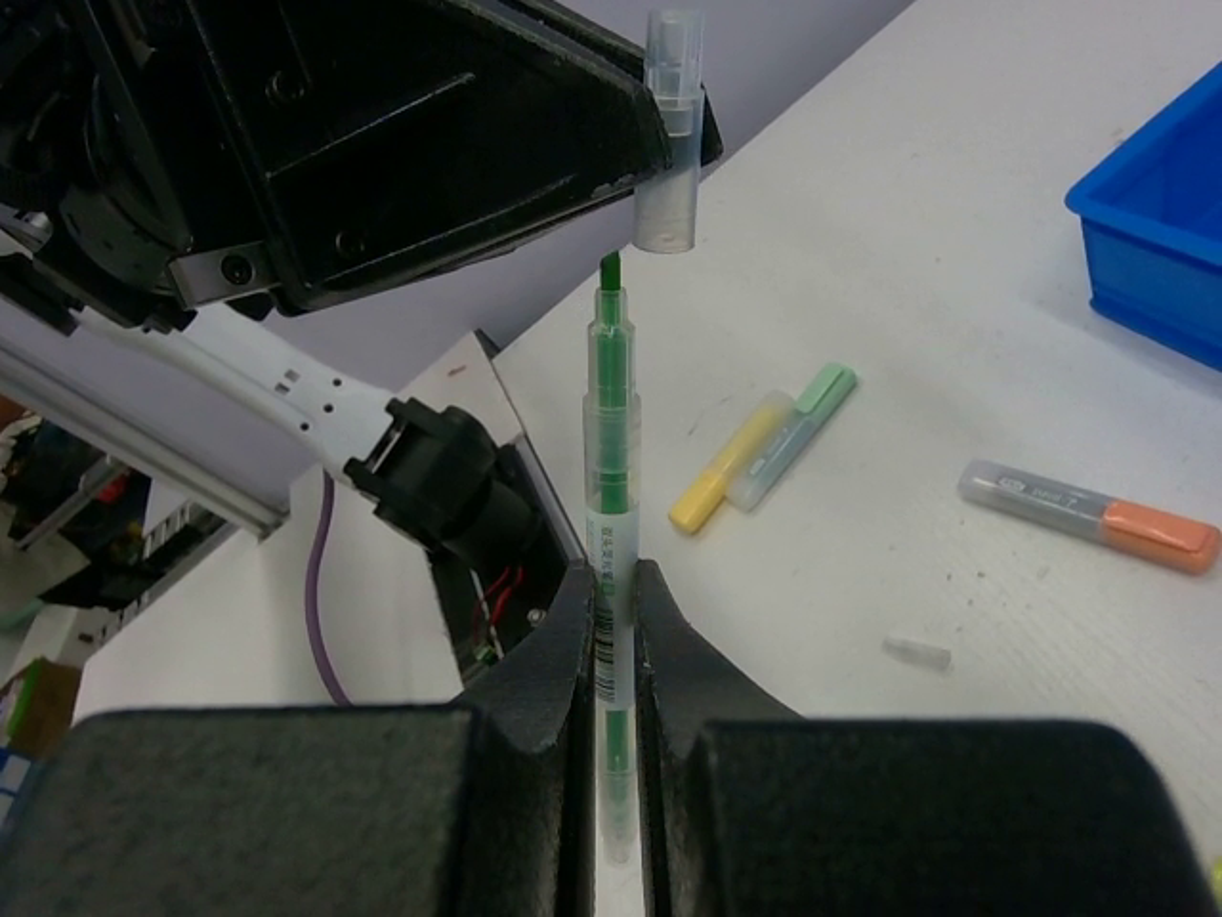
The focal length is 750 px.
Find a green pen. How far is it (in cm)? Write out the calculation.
Position in the image: (833, 383)
Endpoints: (734, 505), (847, 368)
Apparent span = sqrt((847 - 734)^2 + (505 - 368)^2) = 178 px
Real span: about 11.7 cm
Depth = focal length * real span / apparent span = 750 * 11.7 / 178 = 49.3 cm
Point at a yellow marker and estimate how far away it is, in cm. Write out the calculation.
Position in the image: (690, 514)
Endpoints: (678, 528), (786, 396)
Apparent span = sqrt((786 - 678)^2 + (528 - 396)^2) = 171 px
Real span: about 11.7 cm
Depth = focal length * real span / apparent span = 750 * 11.7 / 171 = 51.3 cm
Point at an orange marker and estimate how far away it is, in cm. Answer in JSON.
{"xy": [1169, 539], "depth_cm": 33.6}
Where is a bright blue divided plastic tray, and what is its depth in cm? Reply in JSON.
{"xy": [1159, 180], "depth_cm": 39.3}
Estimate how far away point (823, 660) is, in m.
0.411
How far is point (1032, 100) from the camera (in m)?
0.554
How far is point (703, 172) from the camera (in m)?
0.741
